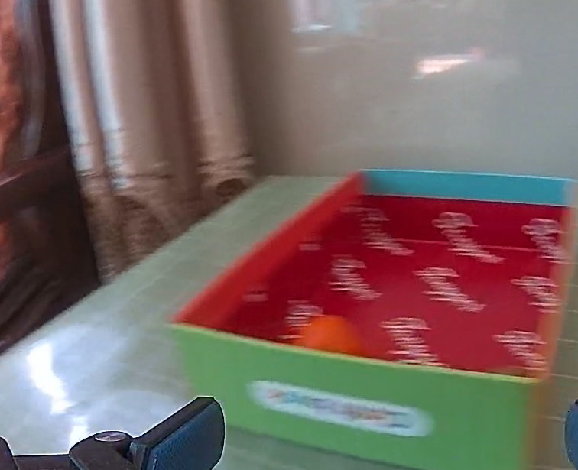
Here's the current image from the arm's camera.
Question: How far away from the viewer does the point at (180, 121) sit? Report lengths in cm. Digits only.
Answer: 67

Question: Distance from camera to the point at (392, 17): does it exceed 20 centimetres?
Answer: Yes

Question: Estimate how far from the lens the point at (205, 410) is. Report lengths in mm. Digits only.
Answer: 124

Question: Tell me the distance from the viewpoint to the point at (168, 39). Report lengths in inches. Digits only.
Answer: 25

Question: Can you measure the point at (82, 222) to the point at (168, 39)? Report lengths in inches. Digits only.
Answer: 11

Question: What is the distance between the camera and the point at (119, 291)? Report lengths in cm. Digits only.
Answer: 44

